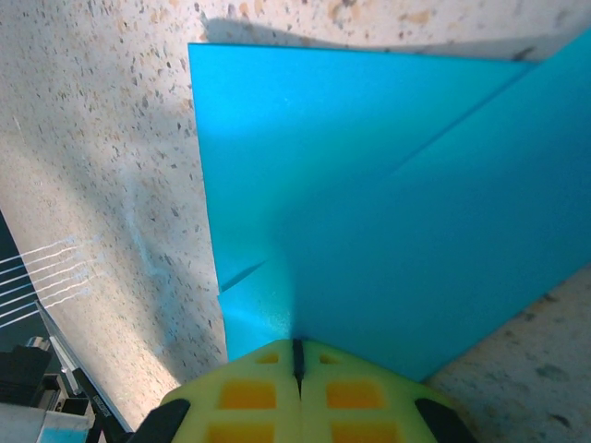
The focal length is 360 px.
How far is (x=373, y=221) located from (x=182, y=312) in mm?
109

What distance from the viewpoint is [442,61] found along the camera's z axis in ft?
0.15

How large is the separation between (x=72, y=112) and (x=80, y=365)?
0.46 metres

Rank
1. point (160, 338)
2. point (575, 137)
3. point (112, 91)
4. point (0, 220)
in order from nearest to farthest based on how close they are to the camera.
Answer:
point (575, 137) → point (112, 91) → point (160, 338) → point (0, 220)

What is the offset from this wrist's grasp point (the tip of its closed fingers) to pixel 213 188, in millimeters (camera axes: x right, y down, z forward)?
(-23, -44, 2)

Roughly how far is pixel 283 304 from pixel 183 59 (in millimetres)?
65

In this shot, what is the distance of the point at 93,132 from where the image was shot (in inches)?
5.81

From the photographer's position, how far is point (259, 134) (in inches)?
2.96

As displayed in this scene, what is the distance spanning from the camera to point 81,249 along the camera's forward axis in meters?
0.24

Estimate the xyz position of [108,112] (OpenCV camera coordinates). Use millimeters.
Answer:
(-68, -41, 130)

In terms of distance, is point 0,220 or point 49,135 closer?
point 49,135

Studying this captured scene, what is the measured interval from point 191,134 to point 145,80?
25 millimetres

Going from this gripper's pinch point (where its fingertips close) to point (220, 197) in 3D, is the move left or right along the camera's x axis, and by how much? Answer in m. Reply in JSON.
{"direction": "left", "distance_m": 0.021}

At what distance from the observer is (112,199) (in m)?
0.16

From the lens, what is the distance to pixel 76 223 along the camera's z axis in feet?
0.73

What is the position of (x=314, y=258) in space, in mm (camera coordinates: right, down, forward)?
(4, 7, 77)

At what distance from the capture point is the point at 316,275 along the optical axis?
7.9 cm

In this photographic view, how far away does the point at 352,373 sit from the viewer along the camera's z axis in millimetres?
73

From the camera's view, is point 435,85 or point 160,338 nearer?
point 435,85

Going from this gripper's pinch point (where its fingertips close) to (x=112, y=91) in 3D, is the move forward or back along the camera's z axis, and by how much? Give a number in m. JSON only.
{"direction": "forward", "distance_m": 0.029}

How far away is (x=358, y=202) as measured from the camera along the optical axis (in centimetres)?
6.4

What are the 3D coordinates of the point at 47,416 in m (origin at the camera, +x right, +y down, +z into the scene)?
(-0.053, 0.041, 0.077)

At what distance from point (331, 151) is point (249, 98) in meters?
0.02

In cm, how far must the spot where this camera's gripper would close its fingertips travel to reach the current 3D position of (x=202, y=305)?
5.2

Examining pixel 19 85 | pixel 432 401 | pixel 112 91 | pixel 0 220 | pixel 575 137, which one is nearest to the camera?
pixel 575 137

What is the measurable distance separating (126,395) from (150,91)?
300mm
